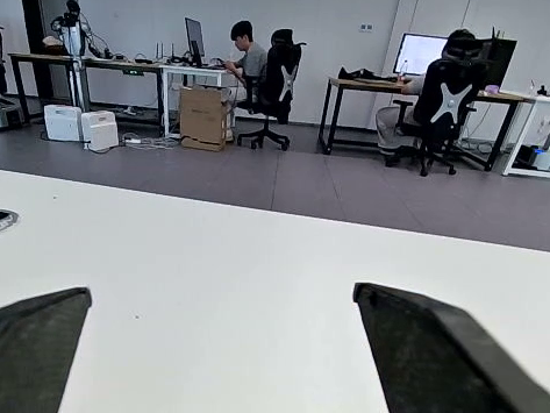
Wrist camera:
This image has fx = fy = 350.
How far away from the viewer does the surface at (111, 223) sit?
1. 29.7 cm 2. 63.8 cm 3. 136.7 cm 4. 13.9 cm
1
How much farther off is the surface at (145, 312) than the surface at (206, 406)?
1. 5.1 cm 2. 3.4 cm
1
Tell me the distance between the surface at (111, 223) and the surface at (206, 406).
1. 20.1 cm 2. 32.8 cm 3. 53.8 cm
1
